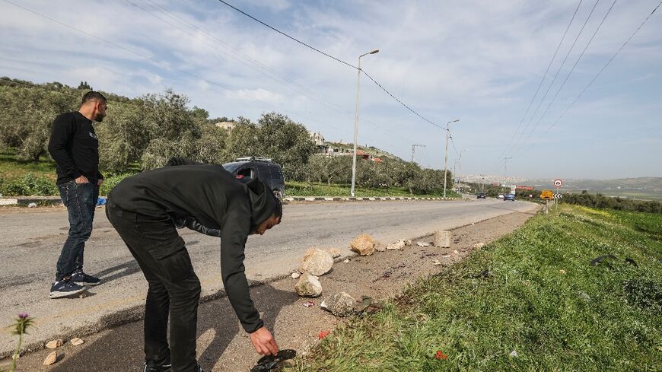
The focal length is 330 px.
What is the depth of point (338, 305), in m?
3.516
